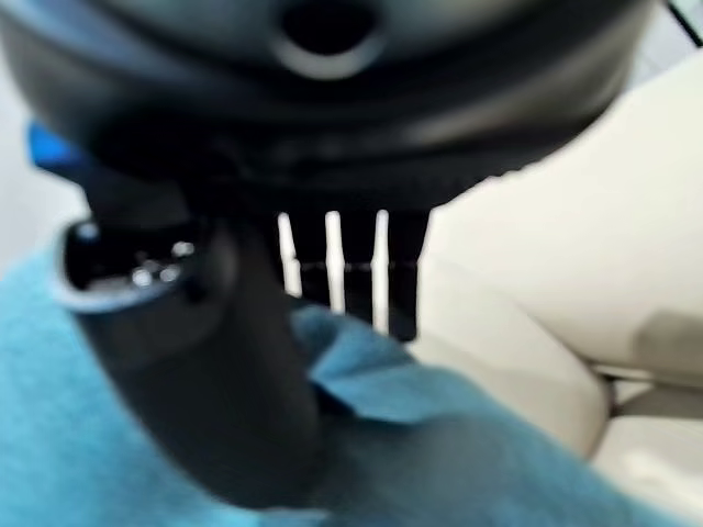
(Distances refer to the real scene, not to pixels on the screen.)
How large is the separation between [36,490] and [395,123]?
0.090 meters

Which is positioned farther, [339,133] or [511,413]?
[511,413]

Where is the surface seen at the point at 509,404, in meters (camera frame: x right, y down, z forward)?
(0.091, 0.075, 0.190)

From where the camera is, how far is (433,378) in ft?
0.348

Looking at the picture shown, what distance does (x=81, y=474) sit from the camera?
61 mm

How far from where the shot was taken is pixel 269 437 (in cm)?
6.7

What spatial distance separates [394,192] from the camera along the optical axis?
63mm

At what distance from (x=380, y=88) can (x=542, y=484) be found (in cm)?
10.0

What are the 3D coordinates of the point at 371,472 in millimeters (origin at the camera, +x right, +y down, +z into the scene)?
(5, 46, 77)

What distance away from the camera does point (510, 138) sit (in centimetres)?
5.2

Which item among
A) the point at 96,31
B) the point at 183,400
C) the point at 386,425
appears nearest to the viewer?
the point at 96,31

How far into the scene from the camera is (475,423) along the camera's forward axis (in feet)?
0.290

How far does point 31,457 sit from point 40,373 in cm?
1.5

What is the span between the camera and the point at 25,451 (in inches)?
2.37

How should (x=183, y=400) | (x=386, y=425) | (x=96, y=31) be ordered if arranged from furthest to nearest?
(x=386, y=425) → (x=183, y=400) → (x=96, y=31)

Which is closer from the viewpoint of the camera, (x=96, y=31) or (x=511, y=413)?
(x=96, y=31)

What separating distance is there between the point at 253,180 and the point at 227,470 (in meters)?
0.058

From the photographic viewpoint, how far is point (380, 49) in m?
0.041

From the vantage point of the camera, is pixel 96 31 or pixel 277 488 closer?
pixel 96 31

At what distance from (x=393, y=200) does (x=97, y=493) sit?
3.11 inches

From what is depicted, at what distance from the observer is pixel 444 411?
91mm

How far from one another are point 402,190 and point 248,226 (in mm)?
30

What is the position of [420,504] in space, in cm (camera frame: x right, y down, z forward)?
(1.6, 5.2, 7.5)
